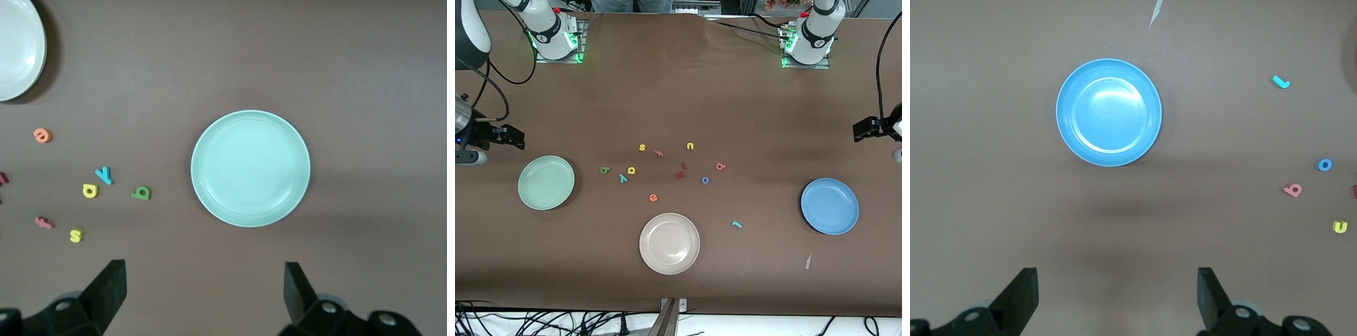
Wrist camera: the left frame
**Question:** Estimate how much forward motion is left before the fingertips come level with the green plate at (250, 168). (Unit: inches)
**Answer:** 12.3 inches

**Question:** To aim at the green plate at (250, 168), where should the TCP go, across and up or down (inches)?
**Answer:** Right: 2.3 inches, then up: 1.0 inches

